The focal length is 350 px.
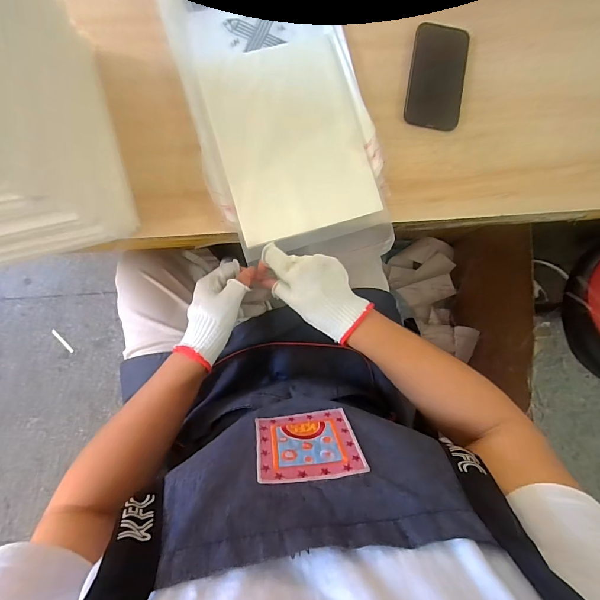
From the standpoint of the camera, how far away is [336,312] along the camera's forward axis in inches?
15.71

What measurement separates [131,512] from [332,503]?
0.129 metres

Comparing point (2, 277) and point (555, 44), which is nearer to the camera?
point (555, 44)

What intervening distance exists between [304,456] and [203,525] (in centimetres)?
8.6

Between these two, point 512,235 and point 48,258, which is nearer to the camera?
point 512,235

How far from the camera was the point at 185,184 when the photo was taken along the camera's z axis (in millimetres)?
467

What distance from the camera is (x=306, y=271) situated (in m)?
0.398

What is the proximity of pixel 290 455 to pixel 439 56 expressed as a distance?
54.4cm

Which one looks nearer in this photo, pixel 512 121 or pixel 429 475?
pixel 429 475

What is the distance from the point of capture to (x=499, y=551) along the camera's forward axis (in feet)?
0.663

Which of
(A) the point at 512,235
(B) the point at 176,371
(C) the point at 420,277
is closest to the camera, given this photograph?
(B) the point at 176,371

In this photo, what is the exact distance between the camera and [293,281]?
40.0 centimetres

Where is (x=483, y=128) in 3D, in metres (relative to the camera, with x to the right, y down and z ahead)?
(0.255, -0.239, 0.487)

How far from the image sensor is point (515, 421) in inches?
13.49

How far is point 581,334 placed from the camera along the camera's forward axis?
2.513ft

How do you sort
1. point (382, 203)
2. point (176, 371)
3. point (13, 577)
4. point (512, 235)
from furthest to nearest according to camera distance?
point (512, 235) > point (382, 203) > point (176, 371) > point (13, 577)

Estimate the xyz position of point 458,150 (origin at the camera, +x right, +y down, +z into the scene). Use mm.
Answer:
(222, -210, 490)

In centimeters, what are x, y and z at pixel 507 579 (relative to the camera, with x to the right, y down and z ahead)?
(11.1, 15.0, 18.7)

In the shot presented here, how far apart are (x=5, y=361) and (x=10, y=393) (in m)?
0.112

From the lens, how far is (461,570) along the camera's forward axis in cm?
18.8

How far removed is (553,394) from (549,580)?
135.9cm

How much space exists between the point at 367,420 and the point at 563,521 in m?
0.146

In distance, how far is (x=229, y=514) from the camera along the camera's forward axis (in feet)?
0.716
